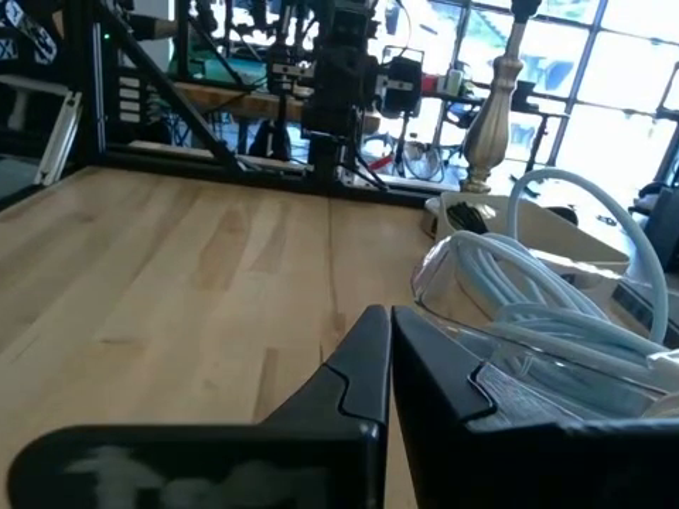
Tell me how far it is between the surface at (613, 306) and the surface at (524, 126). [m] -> 4.574 m.
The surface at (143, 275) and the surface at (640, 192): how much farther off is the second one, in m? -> 3.640 m.
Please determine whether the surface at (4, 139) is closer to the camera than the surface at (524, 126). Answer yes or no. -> Yes.
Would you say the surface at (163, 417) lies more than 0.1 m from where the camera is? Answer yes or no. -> Yes.
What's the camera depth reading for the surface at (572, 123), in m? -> 4.337 m.
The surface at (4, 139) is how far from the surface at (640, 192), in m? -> 4.704 m.
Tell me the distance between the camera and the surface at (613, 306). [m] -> 0.454 m.
